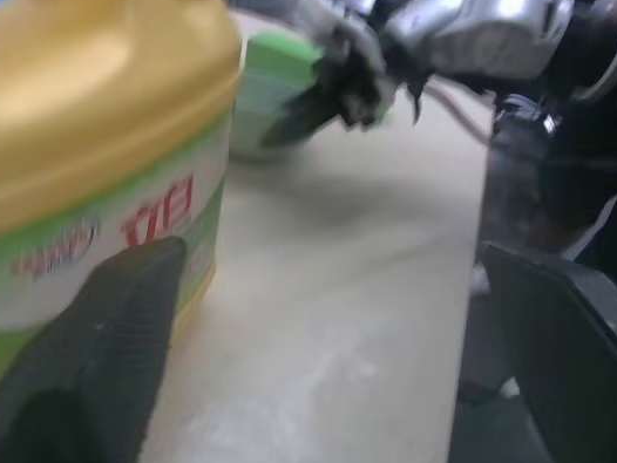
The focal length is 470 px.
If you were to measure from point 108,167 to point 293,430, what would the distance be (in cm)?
18.4

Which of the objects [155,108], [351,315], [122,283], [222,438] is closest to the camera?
[122,283]

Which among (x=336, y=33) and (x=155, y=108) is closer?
(x=155, y=108)

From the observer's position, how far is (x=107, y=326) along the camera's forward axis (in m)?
0.066

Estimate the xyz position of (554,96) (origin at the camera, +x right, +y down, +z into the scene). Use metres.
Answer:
(0.199, -0.110, 0.373)

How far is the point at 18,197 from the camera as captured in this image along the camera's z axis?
0.110m

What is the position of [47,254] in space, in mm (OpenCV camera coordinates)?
(-72, 6, 126)

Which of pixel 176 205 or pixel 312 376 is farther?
pixel 312 376

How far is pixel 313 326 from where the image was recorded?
0.309m

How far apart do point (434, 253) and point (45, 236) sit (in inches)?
12.89

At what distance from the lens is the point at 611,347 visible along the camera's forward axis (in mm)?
64

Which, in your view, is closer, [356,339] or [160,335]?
[160,335]

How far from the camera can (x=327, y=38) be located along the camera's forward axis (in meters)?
0.334

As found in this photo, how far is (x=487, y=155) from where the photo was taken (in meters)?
0.582

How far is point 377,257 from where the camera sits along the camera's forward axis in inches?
14.75

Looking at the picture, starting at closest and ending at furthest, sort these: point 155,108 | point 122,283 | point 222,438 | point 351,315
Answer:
point 122,283 < point 155,108 < point 222,438 < point 351,315

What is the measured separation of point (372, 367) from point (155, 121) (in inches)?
8.46

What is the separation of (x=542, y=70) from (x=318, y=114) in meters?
0.174

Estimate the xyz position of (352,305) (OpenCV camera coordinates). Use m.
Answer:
(0.031, 0.053, 0.331)

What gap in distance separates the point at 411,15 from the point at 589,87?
15.0 cm

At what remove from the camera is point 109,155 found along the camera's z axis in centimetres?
12.5

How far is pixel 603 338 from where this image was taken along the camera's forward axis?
6.5 centimetres

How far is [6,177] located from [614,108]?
420mm
